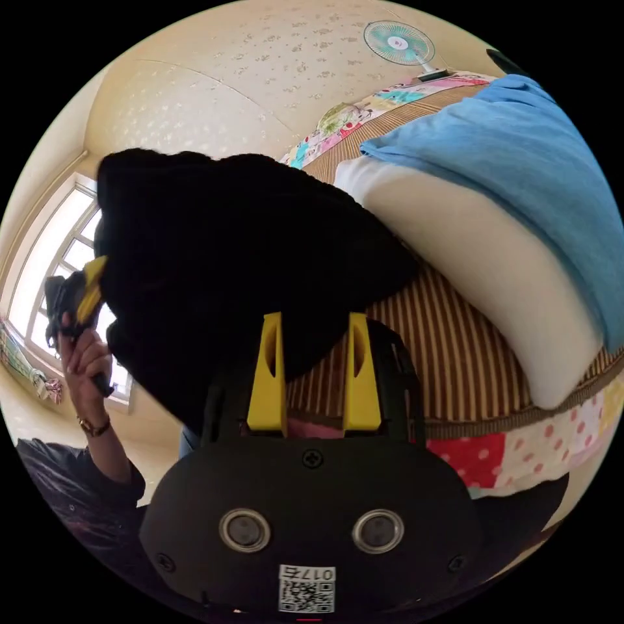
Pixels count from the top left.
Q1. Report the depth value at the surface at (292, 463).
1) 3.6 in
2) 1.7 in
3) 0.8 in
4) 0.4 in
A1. 2

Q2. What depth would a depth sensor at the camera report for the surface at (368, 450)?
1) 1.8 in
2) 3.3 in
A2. 1

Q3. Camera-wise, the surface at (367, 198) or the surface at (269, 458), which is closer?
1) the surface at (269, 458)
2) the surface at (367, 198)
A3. 1

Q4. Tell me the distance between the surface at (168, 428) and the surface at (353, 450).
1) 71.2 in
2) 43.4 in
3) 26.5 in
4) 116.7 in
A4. 1

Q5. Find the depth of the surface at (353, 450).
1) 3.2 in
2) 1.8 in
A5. 2

